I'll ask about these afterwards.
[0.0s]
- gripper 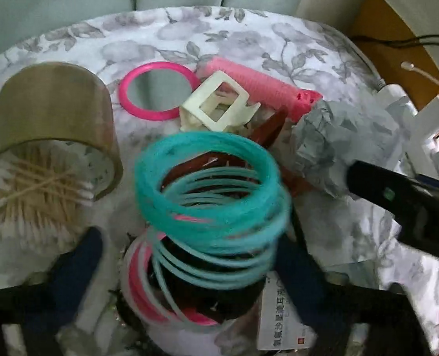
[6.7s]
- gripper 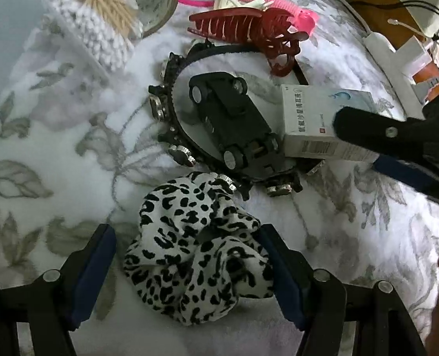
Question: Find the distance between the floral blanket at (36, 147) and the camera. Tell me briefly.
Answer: The depth is 5 inches.

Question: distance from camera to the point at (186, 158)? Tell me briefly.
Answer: Close to 5 inches.

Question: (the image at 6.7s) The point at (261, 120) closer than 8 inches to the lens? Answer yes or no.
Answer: yes

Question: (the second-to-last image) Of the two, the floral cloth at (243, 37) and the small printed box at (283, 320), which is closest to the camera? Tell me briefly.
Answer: The small printed box.

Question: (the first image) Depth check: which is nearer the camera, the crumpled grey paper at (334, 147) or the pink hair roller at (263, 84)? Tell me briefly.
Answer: The crumpled grey paper is nearer the lens.

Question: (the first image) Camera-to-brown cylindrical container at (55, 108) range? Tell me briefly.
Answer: 4 inches or so.

